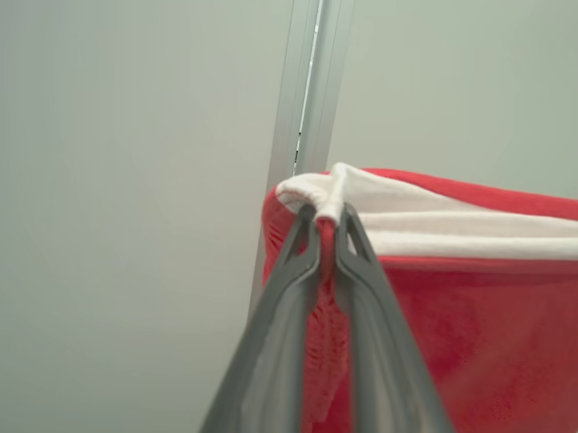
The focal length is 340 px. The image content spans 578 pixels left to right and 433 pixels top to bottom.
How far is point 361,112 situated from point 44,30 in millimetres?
319

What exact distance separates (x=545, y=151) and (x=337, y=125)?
379 mm

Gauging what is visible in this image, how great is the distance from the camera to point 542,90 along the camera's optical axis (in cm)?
47.5

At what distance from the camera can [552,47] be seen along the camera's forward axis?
463 millimetres

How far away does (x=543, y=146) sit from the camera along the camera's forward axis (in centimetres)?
50.2

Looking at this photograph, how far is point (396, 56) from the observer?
0.391m

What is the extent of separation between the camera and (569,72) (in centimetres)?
48.4

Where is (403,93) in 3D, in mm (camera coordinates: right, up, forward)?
(145, 156, 406)

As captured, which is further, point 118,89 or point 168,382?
point 168,382

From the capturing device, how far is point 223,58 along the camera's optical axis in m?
0.334

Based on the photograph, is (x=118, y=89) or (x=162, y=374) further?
(x=162, y=374)

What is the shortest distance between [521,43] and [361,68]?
27.2 cm

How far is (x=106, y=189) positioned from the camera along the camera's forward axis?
1.091ft

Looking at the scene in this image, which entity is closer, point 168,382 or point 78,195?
point 78,195

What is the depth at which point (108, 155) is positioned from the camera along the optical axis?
1.068ft

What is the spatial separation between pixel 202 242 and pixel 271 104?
16.8 centimetres

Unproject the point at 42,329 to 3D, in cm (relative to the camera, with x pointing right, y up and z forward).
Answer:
(-24.0, -11.0, 34.5)
